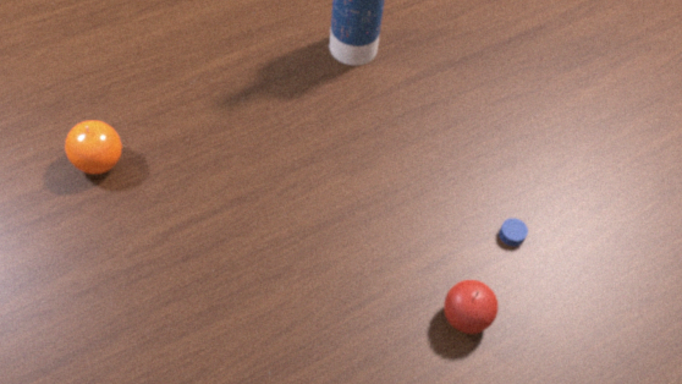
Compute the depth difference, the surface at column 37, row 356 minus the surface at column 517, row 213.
Around -16.2 centimeters.
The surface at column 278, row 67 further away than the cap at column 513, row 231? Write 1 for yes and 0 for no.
1
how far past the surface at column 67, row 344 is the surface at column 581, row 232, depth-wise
Around 14.0 centimeters.
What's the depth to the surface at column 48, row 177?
Around 104.5 centimeters.
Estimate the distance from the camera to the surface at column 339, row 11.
Around 112.9 centimeters.
